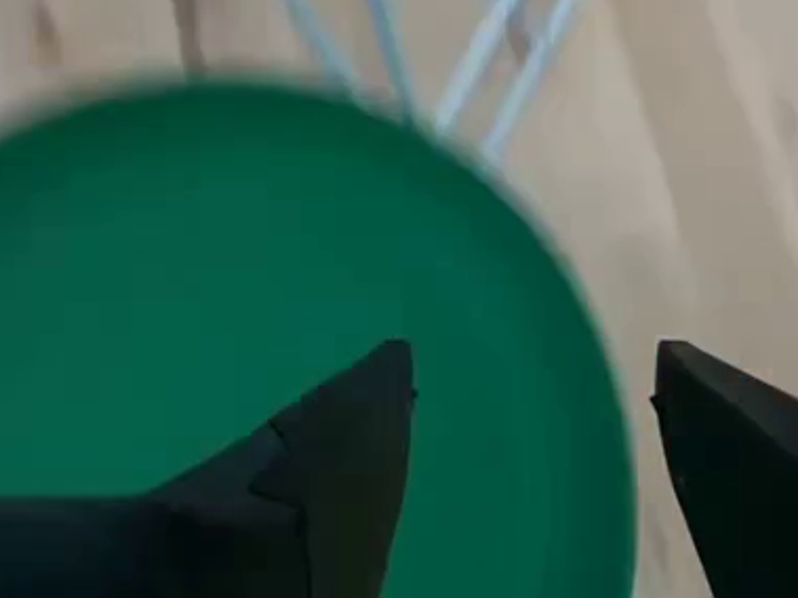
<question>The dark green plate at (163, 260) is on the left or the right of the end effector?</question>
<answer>Left</answer>
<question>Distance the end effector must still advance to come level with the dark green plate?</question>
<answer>About 13.7 centimeters</answer>
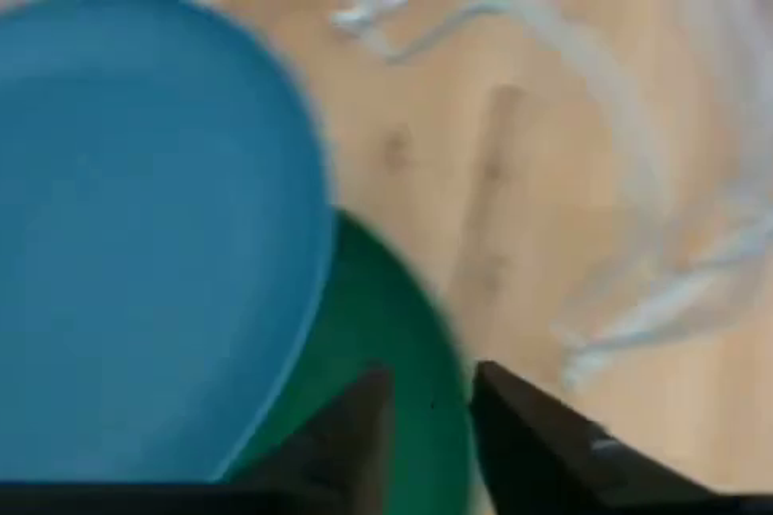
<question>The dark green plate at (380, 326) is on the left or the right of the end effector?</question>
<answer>Left</answer>
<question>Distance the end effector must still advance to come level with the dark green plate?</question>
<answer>About 16.0 centimeters</answer>
